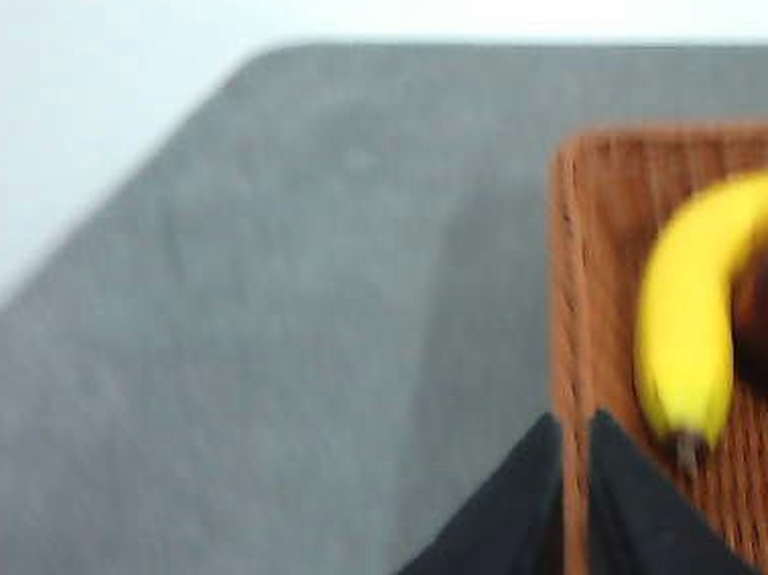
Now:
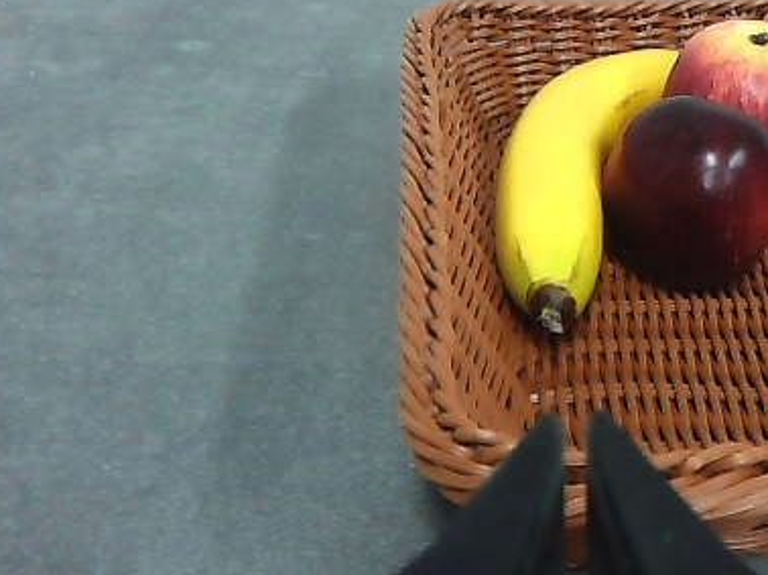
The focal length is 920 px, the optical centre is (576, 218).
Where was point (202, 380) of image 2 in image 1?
[376, 497]
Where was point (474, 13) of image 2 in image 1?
[612, 145]
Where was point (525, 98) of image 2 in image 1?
[659, 222]
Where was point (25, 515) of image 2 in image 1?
out of view
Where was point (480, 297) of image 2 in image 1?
hidden
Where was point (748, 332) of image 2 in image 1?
out of view
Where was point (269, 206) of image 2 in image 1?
[429, 322]
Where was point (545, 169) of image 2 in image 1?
[680, 306]
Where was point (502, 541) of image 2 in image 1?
on the gripper
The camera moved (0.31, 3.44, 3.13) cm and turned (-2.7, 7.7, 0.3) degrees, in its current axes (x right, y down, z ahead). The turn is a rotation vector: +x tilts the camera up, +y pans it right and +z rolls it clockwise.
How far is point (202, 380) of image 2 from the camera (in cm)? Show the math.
Match in image 1: (376, 497)
Lens distortion: small
Without the rotation = (376, 497) rotated by (2.7, -7.7, -0.3) degrees = (247, 462)
Shift in y = 462 - 380 = 82 px
Pixels from centre = 462 - 218 = 244 px
Depth = (focal length * move down - pixels from centre * move ahead) / shift = (920 * 3.44 - 244 * 3.13) / 82 = (3164.8 - 763.72) / 82 = 2401.08 / 82 = 29.3 cm
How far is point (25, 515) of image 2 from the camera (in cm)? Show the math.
Match in image 1: out of view, so can't triangulate
Depth by eye: about 24.9 cm
